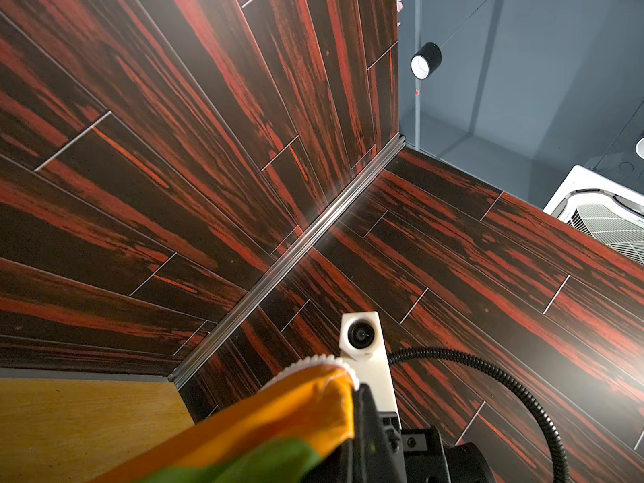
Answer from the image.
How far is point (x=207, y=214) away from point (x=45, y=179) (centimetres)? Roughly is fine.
22 cm

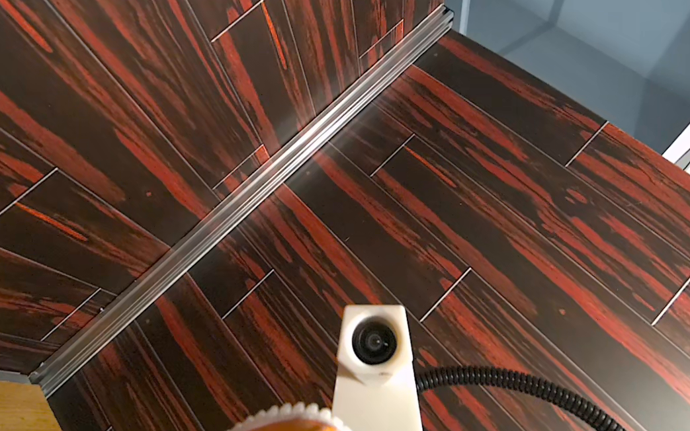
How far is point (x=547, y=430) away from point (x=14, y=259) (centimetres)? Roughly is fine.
71 cm

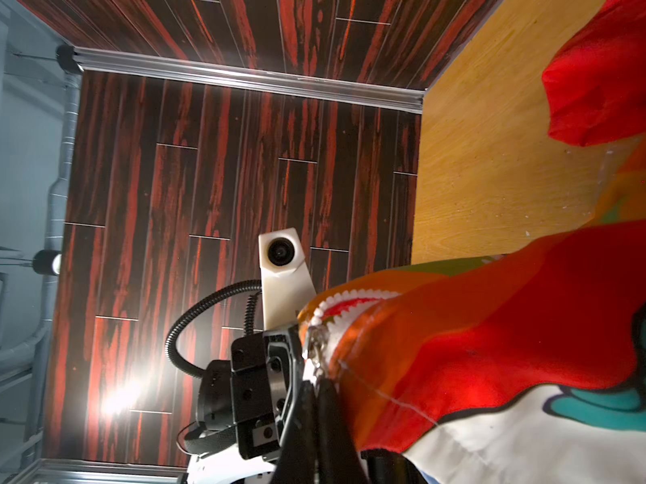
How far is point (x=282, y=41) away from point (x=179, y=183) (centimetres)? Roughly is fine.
43 cm

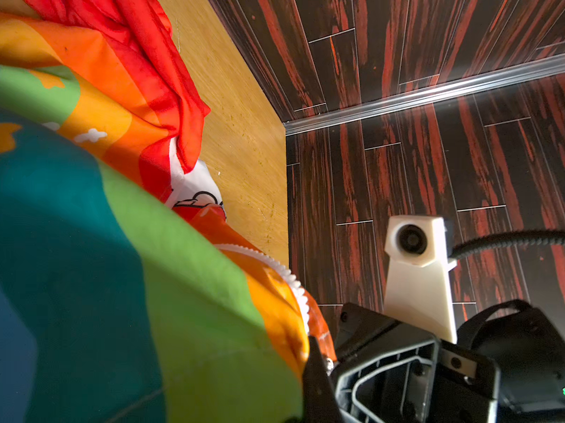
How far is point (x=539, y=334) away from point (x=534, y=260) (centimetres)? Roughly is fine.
57 cm

